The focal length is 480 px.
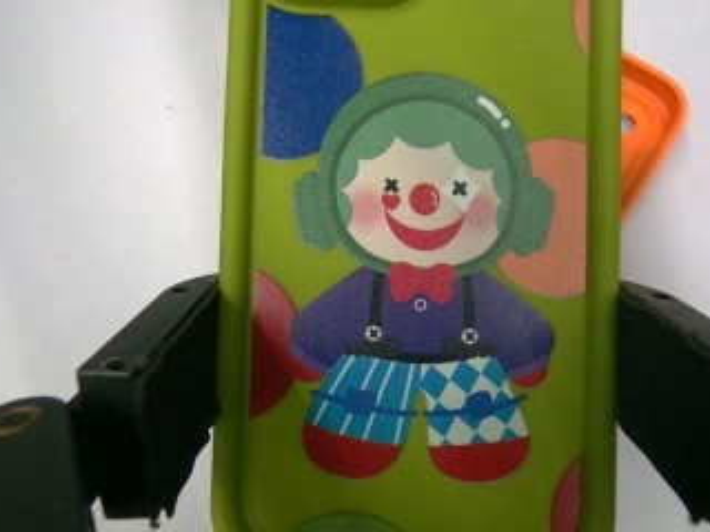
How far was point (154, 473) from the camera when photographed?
2.33 inches

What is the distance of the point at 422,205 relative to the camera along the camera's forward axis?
7.8 cm

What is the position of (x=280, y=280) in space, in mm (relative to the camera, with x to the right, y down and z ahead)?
(-12, 2, 78)

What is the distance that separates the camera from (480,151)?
0.078 meters

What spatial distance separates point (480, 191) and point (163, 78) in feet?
0.510

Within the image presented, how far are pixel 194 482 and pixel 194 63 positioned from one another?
0.500 ft

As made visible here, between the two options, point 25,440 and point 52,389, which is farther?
point 52,389

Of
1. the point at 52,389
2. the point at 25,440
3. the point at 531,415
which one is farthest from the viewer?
the point at 52,389

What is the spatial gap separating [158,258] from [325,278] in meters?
0.117

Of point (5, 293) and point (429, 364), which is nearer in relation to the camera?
point (429, 364)

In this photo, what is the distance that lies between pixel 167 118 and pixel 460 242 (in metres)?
0.147

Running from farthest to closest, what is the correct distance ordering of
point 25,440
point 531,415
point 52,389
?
point 52,389
point 531,415
point 25,440

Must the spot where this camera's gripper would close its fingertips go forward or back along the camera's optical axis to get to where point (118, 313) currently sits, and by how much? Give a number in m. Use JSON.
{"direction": "forward", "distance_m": 0.059}

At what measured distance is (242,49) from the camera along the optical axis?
8.0 cm

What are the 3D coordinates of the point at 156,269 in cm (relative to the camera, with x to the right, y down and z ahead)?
(-7.1, 0.1, 17.3)

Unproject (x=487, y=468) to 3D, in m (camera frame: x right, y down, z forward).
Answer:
(0.020, 0.031, 0.074)

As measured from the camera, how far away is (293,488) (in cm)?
7.5

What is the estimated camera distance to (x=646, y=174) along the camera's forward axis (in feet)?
0.529

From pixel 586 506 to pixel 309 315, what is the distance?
53 millimetres

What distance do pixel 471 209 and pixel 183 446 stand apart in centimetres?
5.6

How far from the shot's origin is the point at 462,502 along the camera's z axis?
0.242 feet

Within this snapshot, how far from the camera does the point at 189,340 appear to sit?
0.069m

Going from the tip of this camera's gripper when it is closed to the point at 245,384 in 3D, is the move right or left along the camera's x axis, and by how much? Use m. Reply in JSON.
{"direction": "left", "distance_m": 0.028}

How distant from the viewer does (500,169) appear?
3.07 inches

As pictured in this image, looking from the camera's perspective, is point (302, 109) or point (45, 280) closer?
point (302, 109)

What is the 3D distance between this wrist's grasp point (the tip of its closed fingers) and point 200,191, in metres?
0.100

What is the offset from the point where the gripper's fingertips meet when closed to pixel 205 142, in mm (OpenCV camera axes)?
(-67, -53, 69)
